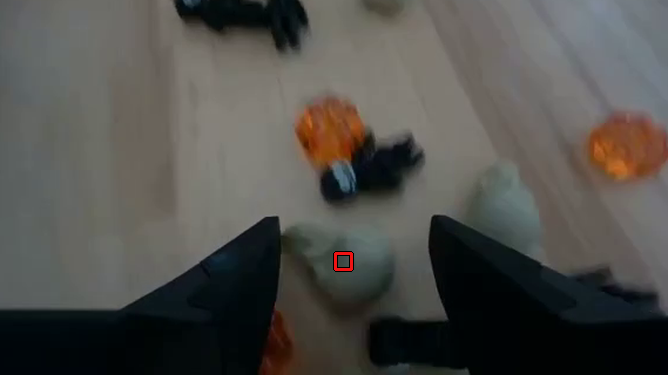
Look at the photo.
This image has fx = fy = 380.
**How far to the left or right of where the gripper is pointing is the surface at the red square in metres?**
left: 0.004

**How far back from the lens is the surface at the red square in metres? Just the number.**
0.101

